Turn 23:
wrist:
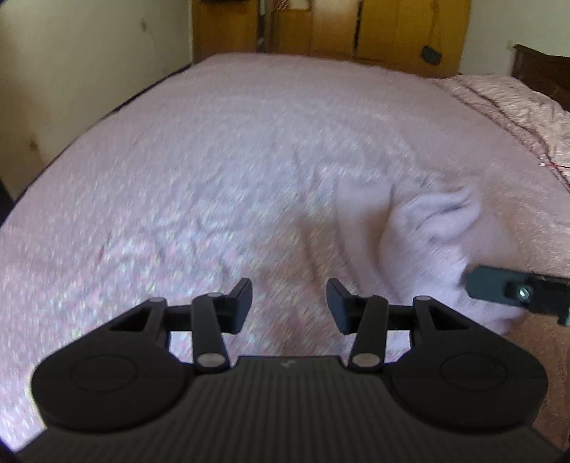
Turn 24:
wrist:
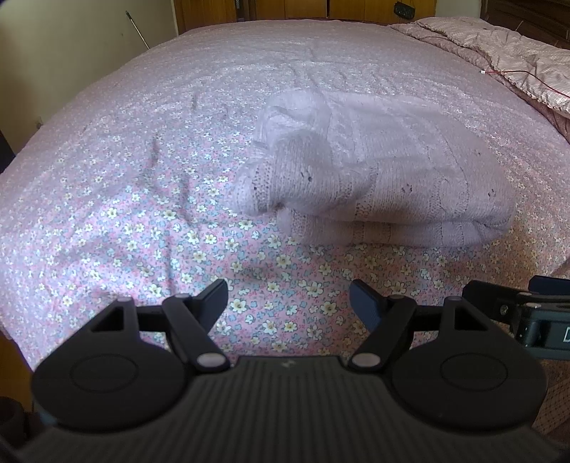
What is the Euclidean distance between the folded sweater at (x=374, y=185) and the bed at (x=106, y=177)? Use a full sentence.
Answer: The straight-line distance between the folded sweater at (x=374, y=185) and the bed at (x=106, y=177) is 29.0 cm.
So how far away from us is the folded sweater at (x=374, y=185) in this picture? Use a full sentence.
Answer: From the lens, the folded sweater at (x=374, y=185) is about 16.3 cm away.
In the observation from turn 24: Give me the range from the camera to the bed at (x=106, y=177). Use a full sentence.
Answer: Measured from the camera, the bed at (x=106, y=177) is 26.0 cm away.
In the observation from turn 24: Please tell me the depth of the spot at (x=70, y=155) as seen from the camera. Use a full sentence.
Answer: The depth at the spot at (x=70, y=155) is 30.7 cm.
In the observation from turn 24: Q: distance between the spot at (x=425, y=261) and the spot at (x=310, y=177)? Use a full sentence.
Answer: Measured in 3D, the distance from the spot at (x=425, y=261) to the spot at (x=310, y=177) is 13.1 cm.
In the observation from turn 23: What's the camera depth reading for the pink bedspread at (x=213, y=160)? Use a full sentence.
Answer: The pink bedspread at (x=213, y=160) sits 38.6 cm from the camera.
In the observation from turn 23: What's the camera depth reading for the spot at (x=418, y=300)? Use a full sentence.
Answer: The distance between the camera and the spot at (x=418, y=300) comes out to 9.4 cm.
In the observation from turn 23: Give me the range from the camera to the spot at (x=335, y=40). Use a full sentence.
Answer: The spot at (x=335, y=40) is at a depth of 224.2 cm.
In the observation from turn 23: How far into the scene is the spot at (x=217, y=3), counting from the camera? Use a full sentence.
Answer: The z-distance from the camera to the spot at (x=217, y=3) is 230.0 cm.
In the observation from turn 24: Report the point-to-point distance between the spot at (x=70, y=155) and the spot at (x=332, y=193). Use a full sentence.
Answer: The vector from the spot at (x=70, y=155) to the spot at (x=332, y=193) has a length of 41.3 cm.
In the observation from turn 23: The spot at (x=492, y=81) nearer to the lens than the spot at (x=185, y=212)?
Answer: No.
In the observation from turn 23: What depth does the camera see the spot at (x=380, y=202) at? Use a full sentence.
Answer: The spot at (x=380, y=202) is at a depth of 33.7 cm.
